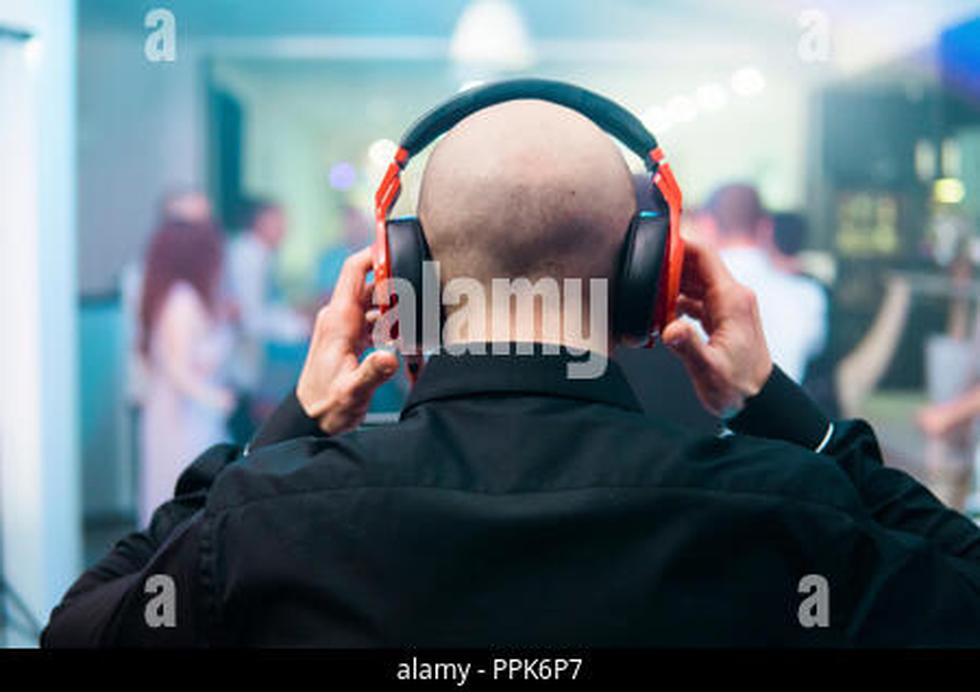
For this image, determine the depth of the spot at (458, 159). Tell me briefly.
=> The spot at (458, 159) appears at a camera distance of 0.981 meters.
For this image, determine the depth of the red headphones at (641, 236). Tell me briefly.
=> The depth of the red headphones at (641, 236) is 0.980 meters.
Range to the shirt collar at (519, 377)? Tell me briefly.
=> The camera sees the shirt collar at (519, 377) at a depth of 0.950 meters.
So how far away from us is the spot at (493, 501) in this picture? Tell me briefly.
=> The z-distance from the camera to the spot at (493, 501) is 0.900 meters.
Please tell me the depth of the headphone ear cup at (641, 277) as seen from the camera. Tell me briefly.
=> From the lens, the headphone ear cup at (641, 277) is about 0.972 meters away.
